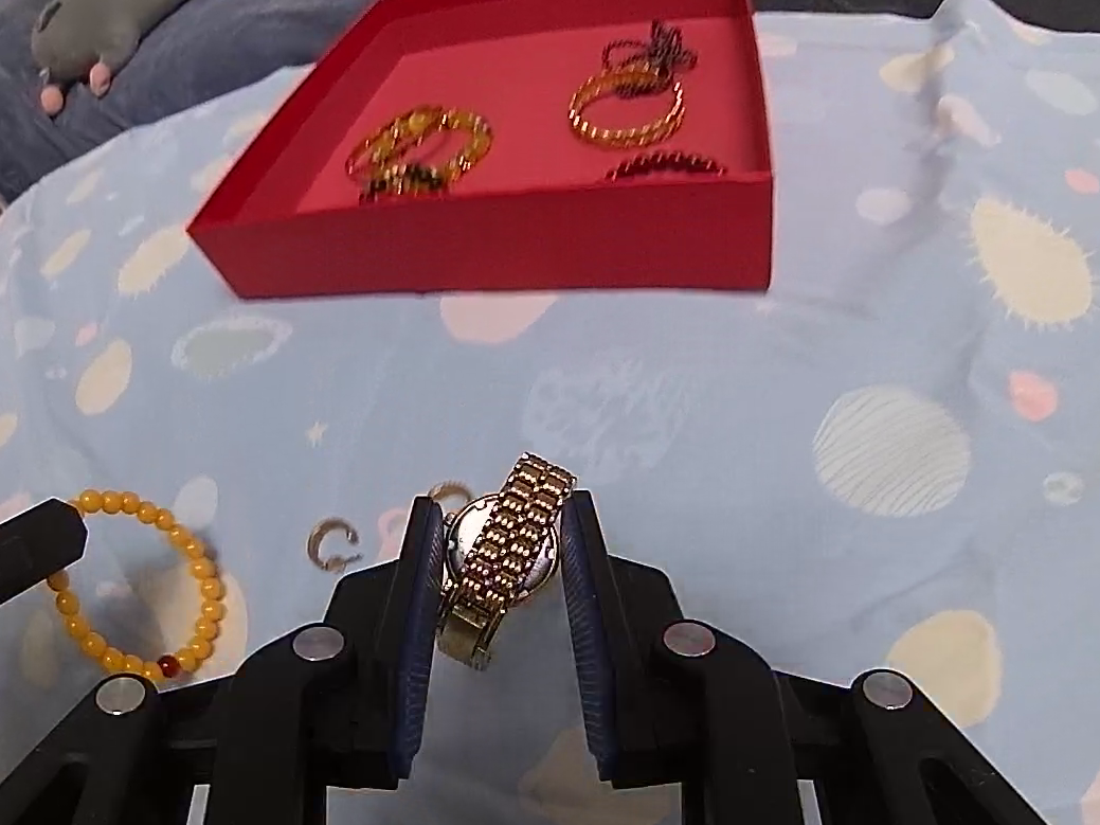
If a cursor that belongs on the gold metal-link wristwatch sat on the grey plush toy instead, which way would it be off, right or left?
left
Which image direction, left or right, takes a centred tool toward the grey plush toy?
left
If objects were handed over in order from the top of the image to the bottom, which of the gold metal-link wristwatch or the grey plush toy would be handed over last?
the gold metal-link wristwatch
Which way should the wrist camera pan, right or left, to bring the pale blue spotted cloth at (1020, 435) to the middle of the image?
right
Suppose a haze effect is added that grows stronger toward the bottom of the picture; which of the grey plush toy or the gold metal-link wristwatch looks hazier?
the gold metal-link wristwatch
